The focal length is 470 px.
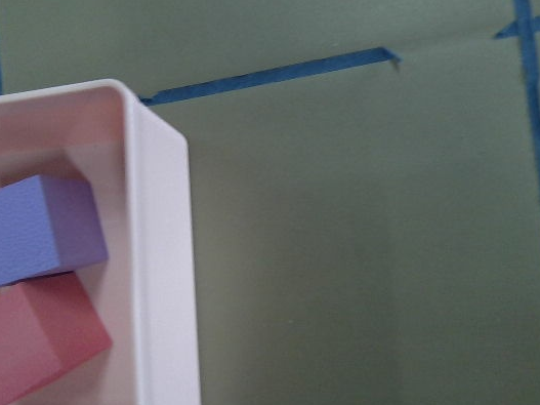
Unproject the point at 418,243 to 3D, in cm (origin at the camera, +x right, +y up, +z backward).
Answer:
(10.2, -2.8, -32.5)

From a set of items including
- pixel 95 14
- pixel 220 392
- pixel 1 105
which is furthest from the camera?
pixel 95 14

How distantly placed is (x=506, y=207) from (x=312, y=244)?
13.3cm

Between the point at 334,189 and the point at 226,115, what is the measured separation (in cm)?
9.7

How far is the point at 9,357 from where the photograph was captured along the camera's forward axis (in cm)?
31.2

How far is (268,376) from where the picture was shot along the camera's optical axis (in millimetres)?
338

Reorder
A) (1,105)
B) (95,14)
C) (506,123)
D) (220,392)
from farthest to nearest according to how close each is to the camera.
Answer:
(95,14) > (220,392) > (506,123) > (1,105)

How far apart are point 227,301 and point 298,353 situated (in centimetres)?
6.2

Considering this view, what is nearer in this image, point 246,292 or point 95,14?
point 246,292

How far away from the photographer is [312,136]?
0.340 metres

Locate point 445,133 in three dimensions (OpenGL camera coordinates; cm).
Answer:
(12.0, 4.7, -32.5)

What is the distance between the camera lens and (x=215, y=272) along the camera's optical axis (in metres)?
0.348

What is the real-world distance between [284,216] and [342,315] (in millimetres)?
80

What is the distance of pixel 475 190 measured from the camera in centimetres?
32.0

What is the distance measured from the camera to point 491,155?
31.9 cm

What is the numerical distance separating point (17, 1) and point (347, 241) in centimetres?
32.7

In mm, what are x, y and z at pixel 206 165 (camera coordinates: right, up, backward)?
(-47, 27, -353)

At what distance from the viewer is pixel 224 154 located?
0.351 m

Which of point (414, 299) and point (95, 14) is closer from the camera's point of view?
point (414, 299)

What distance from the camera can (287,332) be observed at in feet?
1.107

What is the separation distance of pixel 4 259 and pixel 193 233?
0.125 metres

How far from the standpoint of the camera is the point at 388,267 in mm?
327

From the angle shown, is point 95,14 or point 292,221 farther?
point 95,14
